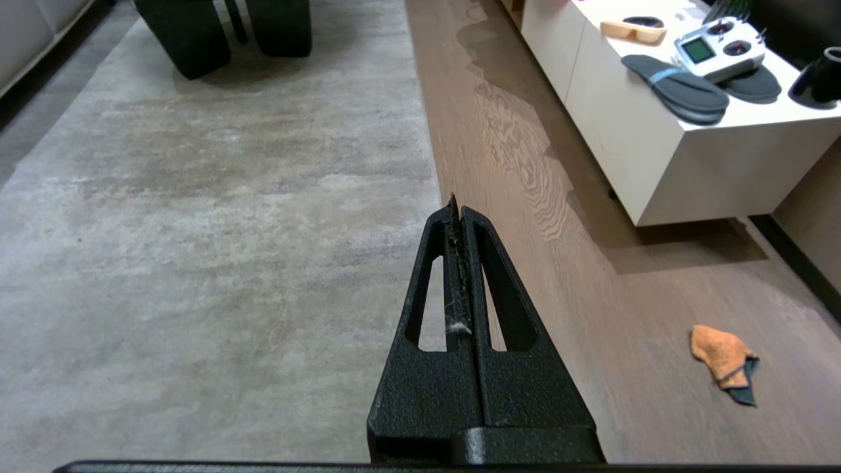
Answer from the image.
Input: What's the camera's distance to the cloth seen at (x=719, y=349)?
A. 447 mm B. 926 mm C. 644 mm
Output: B
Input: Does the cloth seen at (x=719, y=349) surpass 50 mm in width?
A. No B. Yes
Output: B
